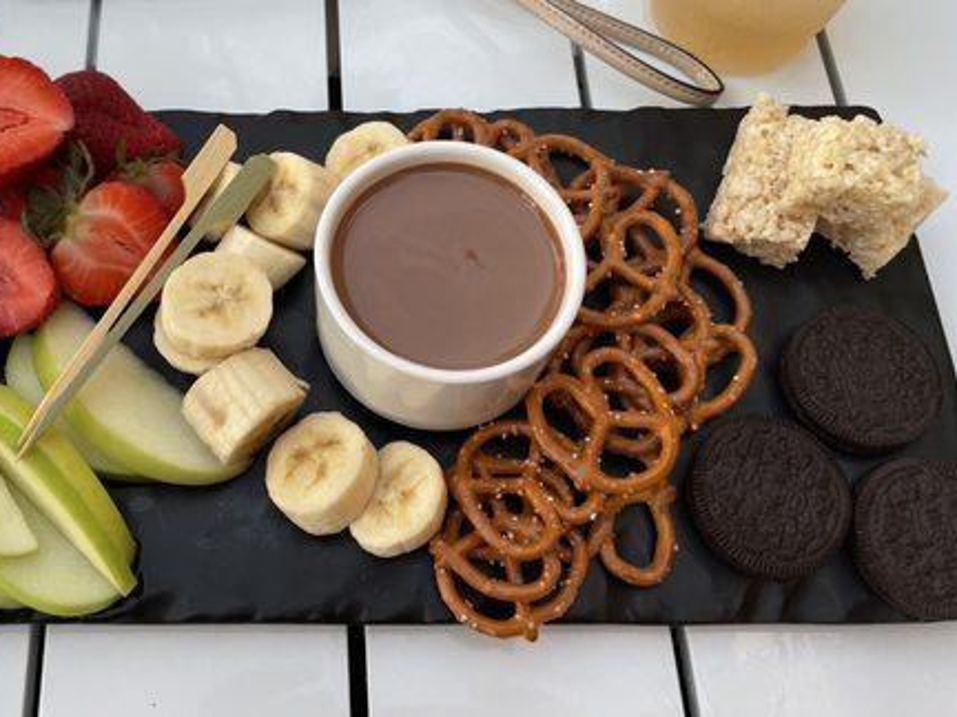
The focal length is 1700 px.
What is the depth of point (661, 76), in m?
0.54
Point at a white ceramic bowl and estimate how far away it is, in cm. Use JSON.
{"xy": [413, 377], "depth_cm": 43.7}
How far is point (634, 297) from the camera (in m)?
0.48
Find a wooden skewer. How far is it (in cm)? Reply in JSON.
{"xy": [147, 266], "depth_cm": 47.2}
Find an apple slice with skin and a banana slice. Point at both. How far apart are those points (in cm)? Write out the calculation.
Apple slice with skin: pixel (127, 408), depth ≈ 47.1 cm
Banana slice: pixel (242, 403), depth ≈ 45.4 cm
Gap across the image ≈ 3.3 cm
Depth gap = 47.1 − 45.4 = 1.7 cm
Distance = √(gap across the image² + depth gap²) = √(3.3² + 1.7²) = 3.7 cm
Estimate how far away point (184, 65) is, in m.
0.56
